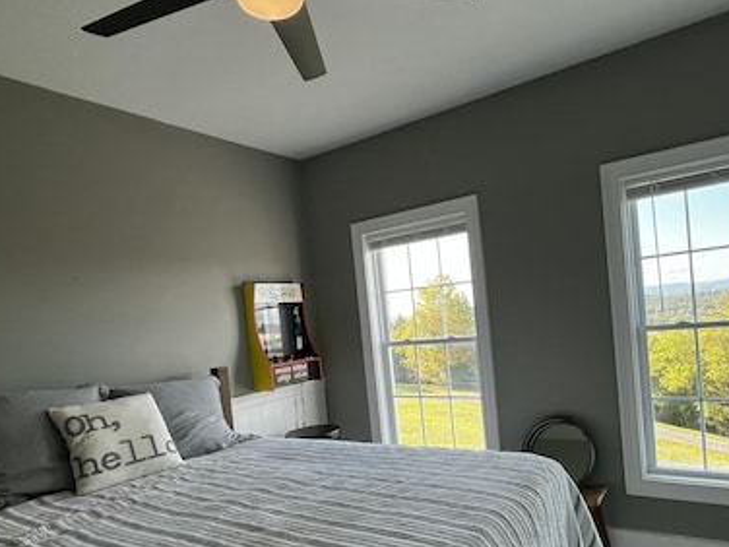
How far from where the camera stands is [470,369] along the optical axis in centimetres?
327

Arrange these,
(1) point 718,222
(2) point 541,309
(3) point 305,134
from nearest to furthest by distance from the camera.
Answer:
1. (1) point 718,222
2. (2) point 541,309
3. (3) point 305,134

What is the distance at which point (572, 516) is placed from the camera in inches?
67.4

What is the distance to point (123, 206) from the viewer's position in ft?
9.85

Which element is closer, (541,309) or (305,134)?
(541,309)

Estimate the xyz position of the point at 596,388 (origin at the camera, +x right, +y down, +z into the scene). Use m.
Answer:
(1.26, 0.63, 2.70)

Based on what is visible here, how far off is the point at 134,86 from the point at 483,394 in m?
2.48

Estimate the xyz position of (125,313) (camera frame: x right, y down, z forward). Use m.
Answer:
(-1.25, 0.23, 2.92)

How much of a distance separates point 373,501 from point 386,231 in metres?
2.24

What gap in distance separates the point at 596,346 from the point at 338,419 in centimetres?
196

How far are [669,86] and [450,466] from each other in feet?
6.93

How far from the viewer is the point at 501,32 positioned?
252cm

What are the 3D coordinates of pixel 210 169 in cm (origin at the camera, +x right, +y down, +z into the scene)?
(-93, -62, 347)

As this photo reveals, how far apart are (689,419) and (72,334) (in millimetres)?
3102

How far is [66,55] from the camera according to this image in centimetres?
251

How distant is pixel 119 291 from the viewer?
9.55 ft

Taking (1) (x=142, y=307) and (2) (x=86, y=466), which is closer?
(2) (x=86, y=466)

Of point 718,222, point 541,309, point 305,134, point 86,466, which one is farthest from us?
point 305,134

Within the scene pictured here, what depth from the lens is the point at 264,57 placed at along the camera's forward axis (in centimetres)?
261

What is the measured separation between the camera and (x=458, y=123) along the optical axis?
10.8 ft

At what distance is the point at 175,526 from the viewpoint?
1.58 meters

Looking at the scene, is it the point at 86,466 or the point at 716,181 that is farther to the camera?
the point at 716,181

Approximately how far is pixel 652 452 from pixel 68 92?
347cm
